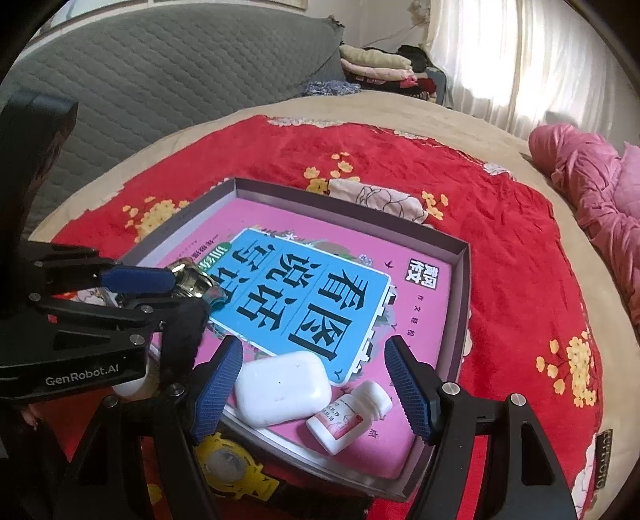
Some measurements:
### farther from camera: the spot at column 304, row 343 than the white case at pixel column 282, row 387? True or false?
True.

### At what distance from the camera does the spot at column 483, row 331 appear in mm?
About 175 mm.

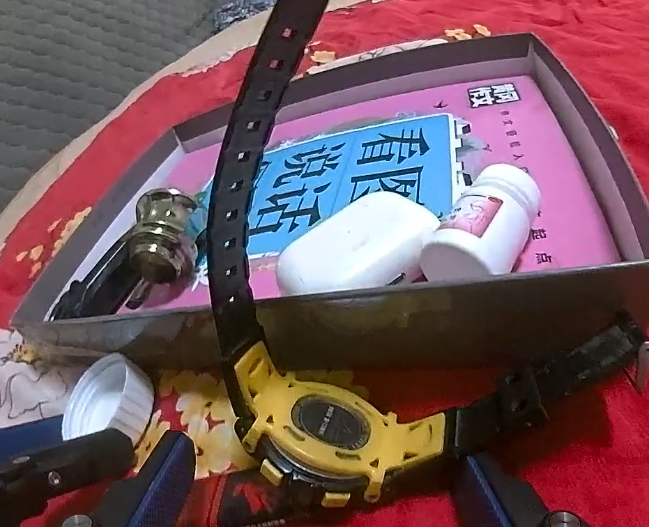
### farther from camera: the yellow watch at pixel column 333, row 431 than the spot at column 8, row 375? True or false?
False.

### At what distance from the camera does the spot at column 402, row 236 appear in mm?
About 139 mm.

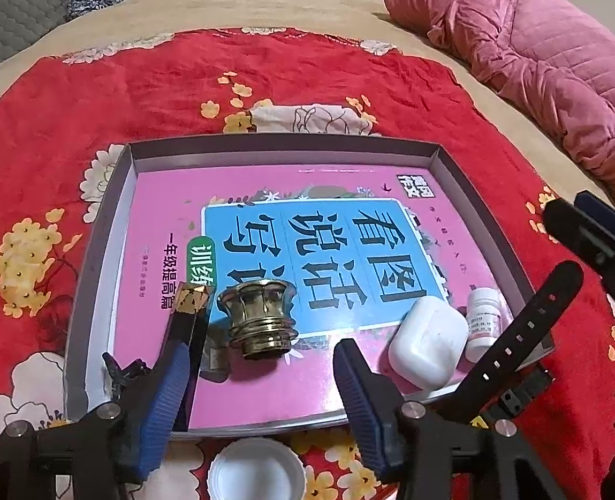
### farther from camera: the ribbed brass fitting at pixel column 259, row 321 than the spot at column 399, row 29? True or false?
False.

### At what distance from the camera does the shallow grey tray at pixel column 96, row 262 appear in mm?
About 175 mm.

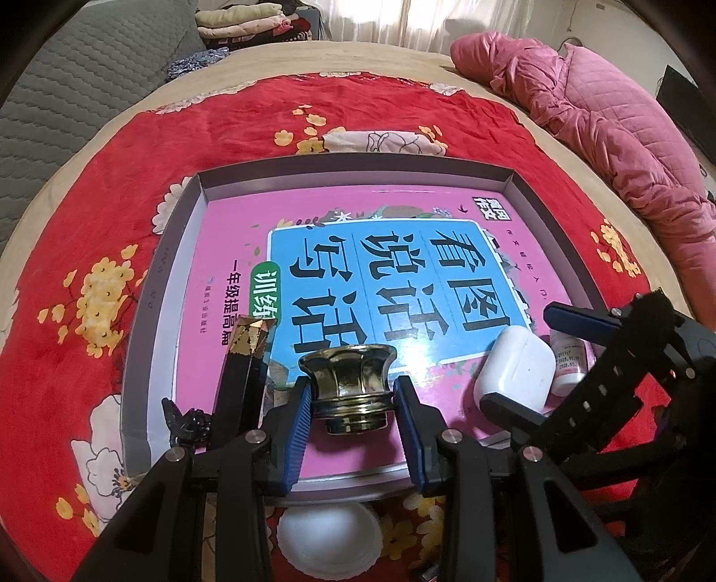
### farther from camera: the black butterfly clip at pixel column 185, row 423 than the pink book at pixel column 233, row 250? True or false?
False.

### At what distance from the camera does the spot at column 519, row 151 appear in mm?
About 309 mm.

